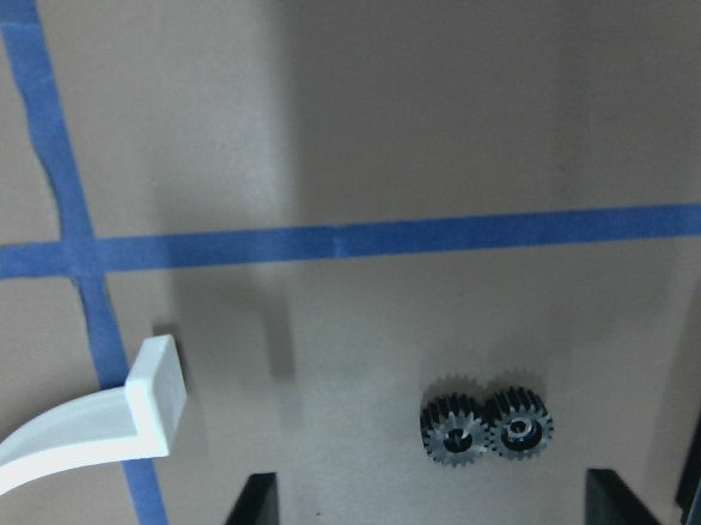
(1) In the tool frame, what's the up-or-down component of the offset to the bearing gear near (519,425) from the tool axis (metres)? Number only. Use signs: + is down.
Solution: -0.011
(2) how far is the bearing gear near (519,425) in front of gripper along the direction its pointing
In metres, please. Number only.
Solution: 0.020
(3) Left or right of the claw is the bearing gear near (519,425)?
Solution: right
